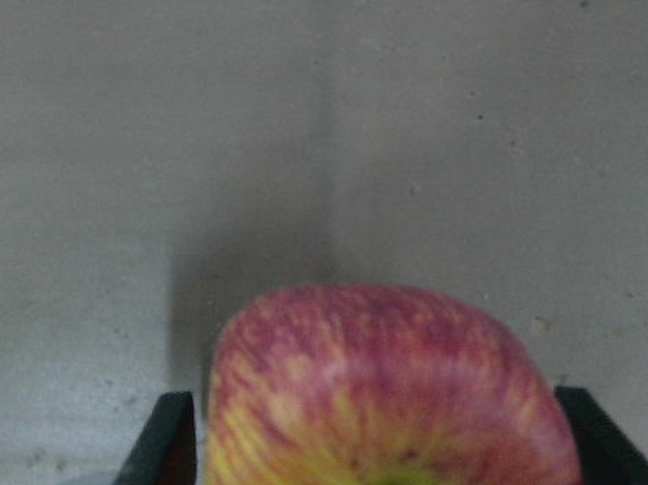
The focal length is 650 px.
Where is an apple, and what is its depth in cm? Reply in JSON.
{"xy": [361, 397], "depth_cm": 9.7}
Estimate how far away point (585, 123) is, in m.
0.152
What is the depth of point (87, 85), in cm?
15.2
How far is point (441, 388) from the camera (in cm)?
9.8
